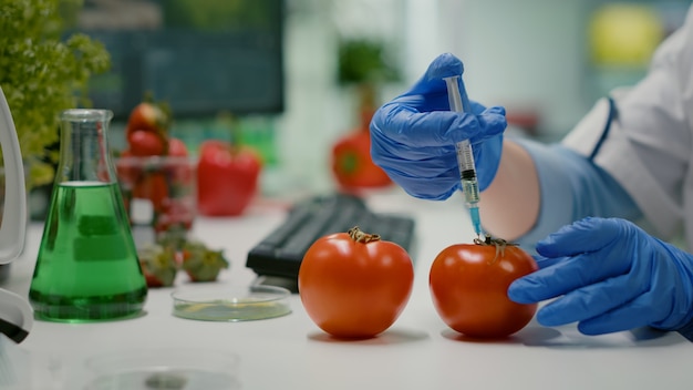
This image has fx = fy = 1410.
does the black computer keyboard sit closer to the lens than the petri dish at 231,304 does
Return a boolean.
false
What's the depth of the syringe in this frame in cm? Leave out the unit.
100.2
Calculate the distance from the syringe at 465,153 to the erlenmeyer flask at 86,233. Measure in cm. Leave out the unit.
27.7
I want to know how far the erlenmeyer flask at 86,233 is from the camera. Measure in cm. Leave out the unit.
101.2
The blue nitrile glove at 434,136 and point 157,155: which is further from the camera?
point 157,155
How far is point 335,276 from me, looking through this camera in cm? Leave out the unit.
95.7
